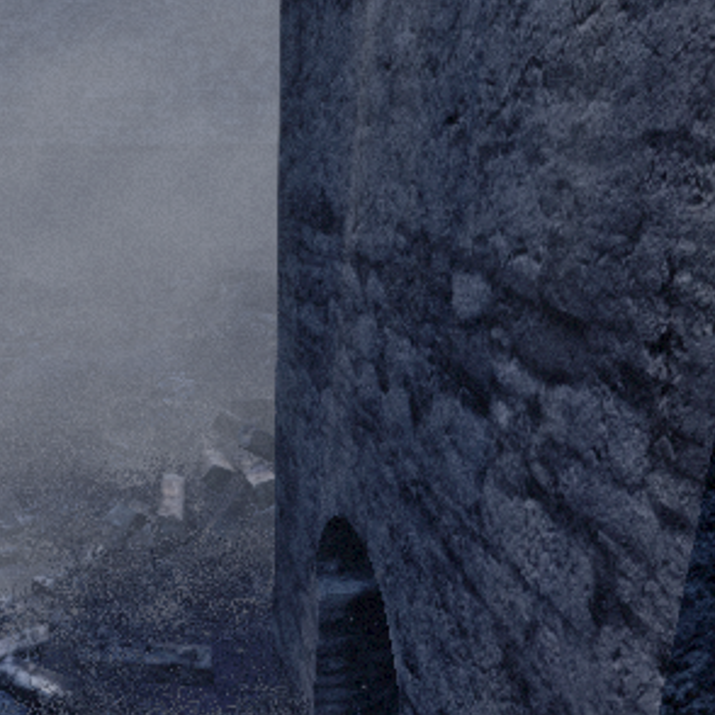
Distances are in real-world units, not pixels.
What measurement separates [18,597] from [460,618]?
4523 mm

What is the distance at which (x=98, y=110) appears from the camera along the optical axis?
19.9 m

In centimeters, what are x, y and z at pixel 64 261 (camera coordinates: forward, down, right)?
(1835, -237, -727)

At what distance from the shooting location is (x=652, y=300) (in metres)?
1.48

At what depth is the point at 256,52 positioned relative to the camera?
22225 millimetres

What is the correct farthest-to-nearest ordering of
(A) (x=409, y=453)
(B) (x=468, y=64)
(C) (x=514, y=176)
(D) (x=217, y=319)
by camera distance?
(D) (x=217, y=319) > (A) (x=409, y=453) > (B) (x=468, y=64) > (C) (x=514, y=176)

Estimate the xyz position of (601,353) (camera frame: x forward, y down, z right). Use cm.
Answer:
(162, 0, 45)

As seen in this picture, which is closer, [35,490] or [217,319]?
[35,490]

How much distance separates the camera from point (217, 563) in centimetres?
571

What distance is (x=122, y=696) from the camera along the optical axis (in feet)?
15.0

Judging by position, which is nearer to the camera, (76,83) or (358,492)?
(358,492)

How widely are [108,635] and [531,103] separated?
4.59m

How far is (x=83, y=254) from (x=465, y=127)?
64.3ft

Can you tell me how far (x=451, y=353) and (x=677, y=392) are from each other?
0.91 meters

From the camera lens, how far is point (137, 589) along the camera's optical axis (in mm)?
5150

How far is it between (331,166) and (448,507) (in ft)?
5.42

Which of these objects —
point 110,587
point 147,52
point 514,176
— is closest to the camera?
point 514,176

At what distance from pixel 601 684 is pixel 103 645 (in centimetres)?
418

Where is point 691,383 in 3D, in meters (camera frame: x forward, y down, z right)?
(1.40, 0.05, 0.53)

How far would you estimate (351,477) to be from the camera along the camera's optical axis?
10.8ft

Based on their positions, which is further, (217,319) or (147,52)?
(147,52)

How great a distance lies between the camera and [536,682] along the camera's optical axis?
1902mm

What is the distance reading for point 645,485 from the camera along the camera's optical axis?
1.51 metres
